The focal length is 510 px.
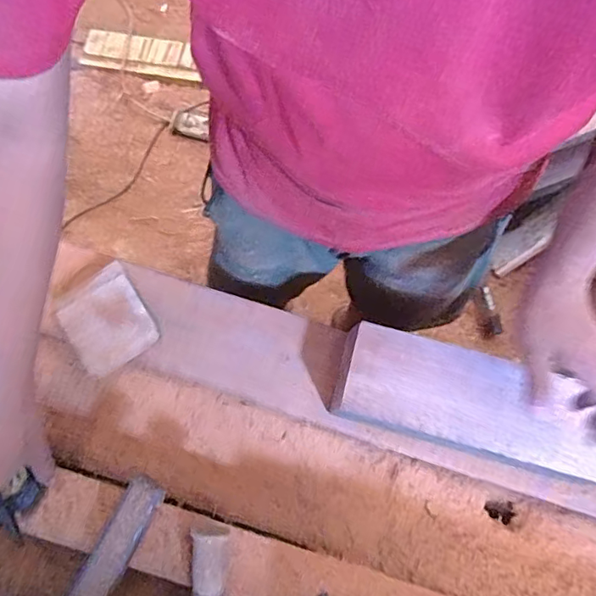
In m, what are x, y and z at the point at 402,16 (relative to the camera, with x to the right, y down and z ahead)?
(0.040, -0.111, 0.206)

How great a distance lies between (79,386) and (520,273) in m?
1.21

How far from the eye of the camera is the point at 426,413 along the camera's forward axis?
1.934 ft

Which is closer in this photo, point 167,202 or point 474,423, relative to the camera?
point 474,423

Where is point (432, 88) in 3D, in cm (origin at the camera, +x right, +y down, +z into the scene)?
(6.1, -9.6, 24.0)

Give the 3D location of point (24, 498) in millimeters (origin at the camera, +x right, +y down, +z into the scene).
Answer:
(-292, 214, 514)

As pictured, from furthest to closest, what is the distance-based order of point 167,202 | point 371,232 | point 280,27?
point 167,202 → point 371,232 → point 280,27

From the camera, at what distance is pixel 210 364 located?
0.66 meters

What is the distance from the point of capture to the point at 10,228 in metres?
0.34

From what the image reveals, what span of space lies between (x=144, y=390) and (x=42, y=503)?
0.18 meters

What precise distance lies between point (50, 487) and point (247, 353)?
0.923 feet

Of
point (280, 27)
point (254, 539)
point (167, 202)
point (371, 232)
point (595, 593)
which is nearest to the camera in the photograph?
point (280, 27)

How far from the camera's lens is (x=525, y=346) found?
1.613 feet

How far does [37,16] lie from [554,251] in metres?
0.44

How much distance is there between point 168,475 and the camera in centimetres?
66.3

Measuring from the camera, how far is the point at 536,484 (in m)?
0.67

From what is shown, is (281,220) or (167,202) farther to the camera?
(167,202)

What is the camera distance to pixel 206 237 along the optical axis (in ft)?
4.91

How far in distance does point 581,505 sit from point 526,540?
3.26 inches

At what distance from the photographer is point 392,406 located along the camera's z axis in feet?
1.94

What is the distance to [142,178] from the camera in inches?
60.52

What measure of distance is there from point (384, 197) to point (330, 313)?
1068 mm
